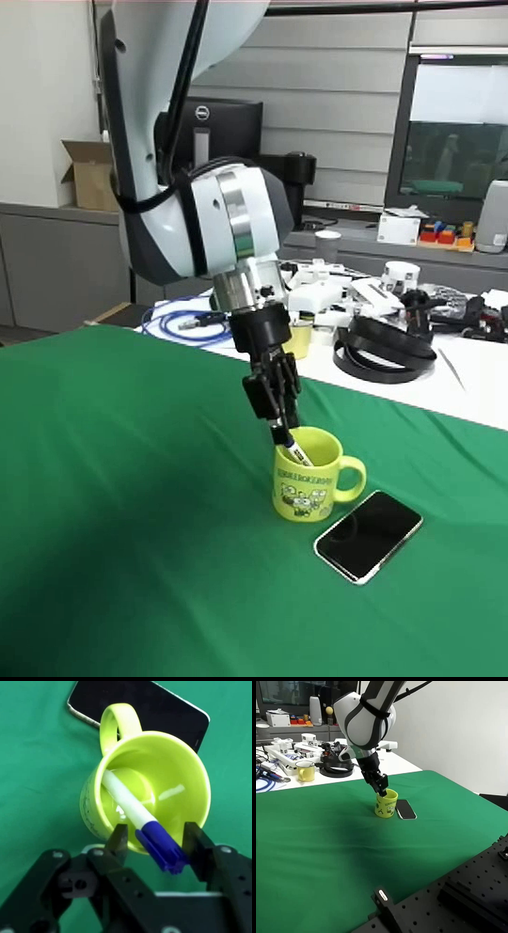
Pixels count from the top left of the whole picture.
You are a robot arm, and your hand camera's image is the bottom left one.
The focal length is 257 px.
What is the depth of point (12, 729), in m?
0.25
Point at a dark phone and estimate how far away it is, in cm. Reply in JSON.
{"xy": [164, 713], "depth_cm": 27.7}
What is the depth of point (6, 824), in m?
0.24
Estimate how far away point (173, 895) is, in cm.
9.7
